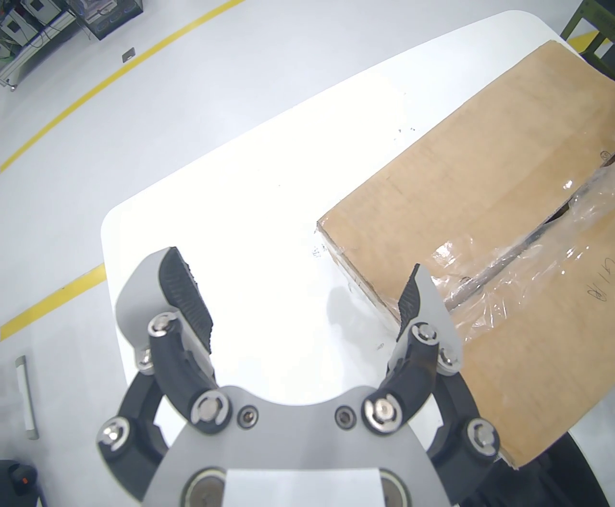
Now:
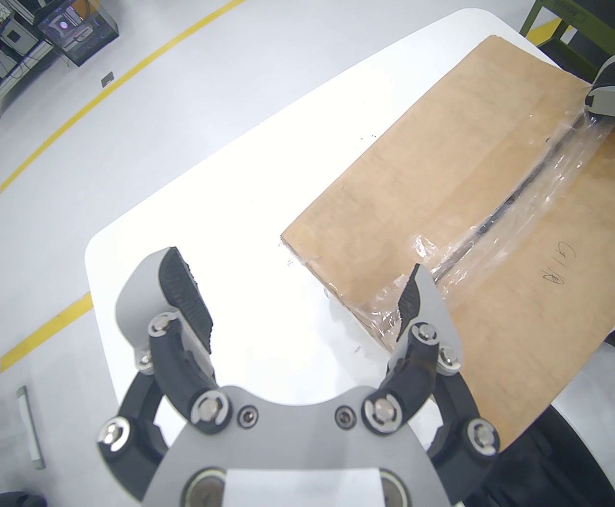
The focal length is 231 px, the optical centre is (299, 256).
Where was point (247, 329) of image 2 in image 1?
[261, 318]
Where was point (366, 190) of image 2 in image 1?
[413, 183]
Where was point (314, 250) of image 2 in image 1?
[353, 241]
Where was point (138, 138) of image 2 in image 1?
[156, 116]
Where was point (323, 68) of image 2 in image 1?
[350, 60]
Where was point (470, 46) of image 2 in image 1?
[513, 49]
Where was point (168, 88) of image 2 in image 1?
[190, 68]
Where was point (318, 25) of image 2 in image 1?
[349, 15]
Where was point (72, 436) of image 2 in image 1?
[68, 407]
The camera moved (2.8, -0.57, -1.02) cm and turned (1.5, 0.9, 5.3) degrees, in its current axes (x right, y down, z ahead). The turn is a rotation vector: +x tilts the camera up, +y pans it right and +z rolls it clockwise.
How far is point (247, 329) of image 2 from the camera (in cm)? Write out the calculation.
Match in image 1: (261, 318)
Lens distortion: small
Corrected for the turn = (261, 318) rotated by (-1.5, -0.9, -5.3) degrees = (263, 328)
Shift in x = 263 - 247 = 16 px
Pixels from centre = 263 - 299 = -36 px
Depth = (focal length · move right - pixels from centre · move ahead) / shift = (231 · 2.8 - (-36) · (-1.02)) / 16 = (646.8 - 36.72) / 16 = 610.08 / 16 = 38.1 cm
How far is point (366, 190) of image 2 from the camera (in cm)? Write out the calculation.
Match in image 1: (413, 183)
Lens distortion: small
Corrected for the turn = (413, 183) rotated by (-1.5, -0.9, -5.3) degrees = (401, 180)
Shift in x = 401 - 366 = 35 px
Pixels from centre = 401 - 299 = 102 px
Depth = (focal length · move right - pixels from centre · move ahead) / shift = (231 · 2.8 - 102 · (-1.02)) / 35 = (646.8 - (-104.04)) / 35 = 750.84 / 35 = 21.5 cm
